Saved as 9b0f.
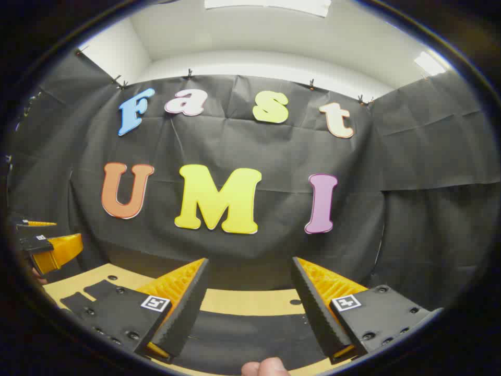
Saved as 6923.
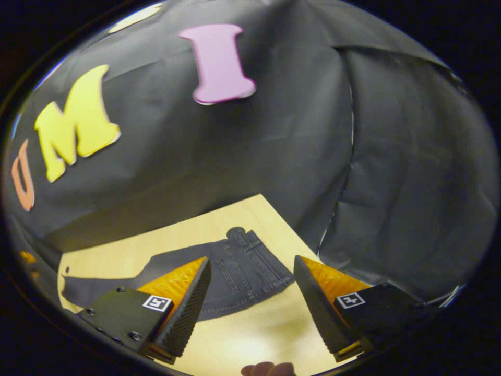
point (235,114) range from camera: 17.1in.
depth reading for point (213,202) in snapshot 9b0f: 29.0in.
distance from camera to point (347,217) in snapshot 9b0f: 31.8in.
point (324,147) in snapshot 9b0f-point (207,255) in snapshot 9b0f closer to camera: Point (207,255) in snapshot 9b0f.
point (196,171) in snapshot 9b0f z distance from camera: 29.0in.
